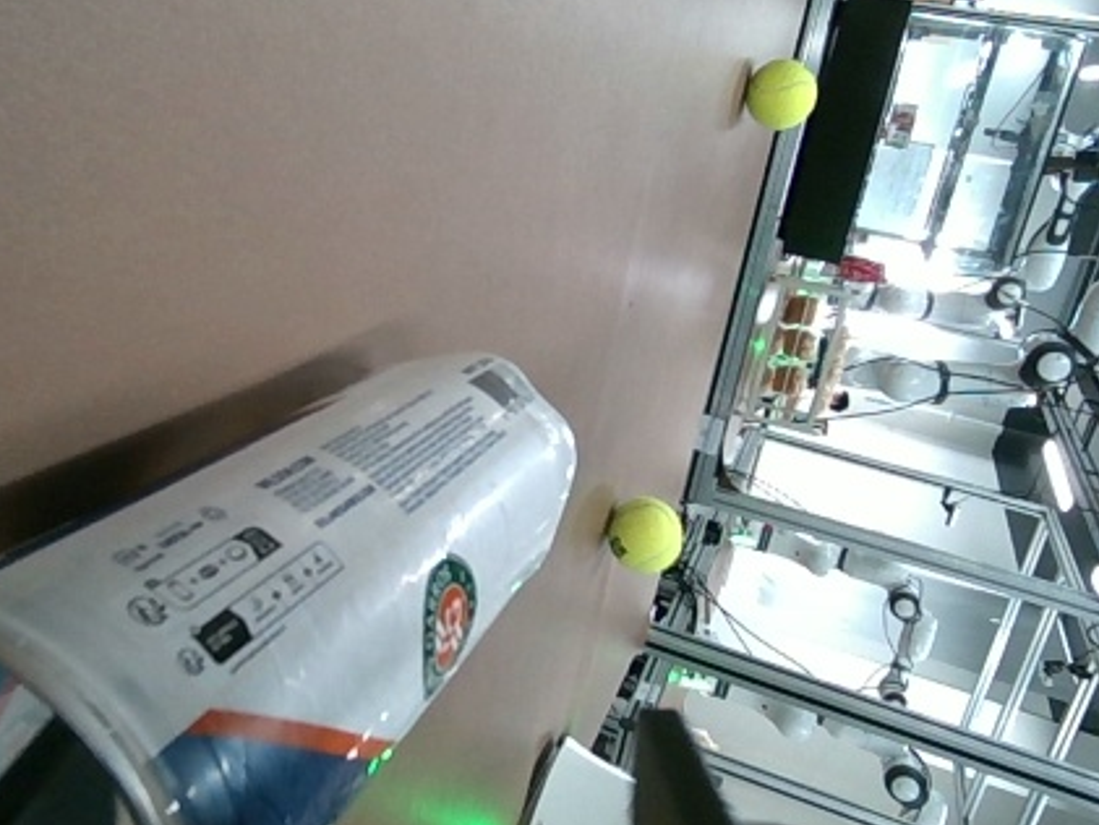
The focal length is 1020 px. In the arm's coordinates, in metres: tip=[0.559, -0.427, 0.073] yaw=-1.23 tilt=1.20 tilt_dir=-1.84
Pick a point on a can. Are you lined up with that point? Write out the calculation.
Can: pixel (236, 635)
Where the gripper would land if lowered straight down: (331, 756)
Error right in the image ≈ -0.001 m
Error up in the image ≈ 0.026 m
Image right, in the arm's axes = (cos(yaw), sin(yaw)) = (cos(-1.23), sin(-1.23)) = (0.334, -0.942)
Image up, in the arm's axes = (-sin(yaw), cos(yaw)) = (0.942, 0.334)
Move = error right × image right + error up × image up = -0.001 × (0.334, -0.942) + 0.026 × (0.942, 0.334) = (0.024, 0.010) m
New position = tip + move = (0.559, -0.427) + (0.024, 0.010) = (0.583, -0.417) m
Distance to move = √(0.024² + 0.010²) = 0.026 m
Lined up (within 0.02 m)? 0.026 ≥ 0.02, so no
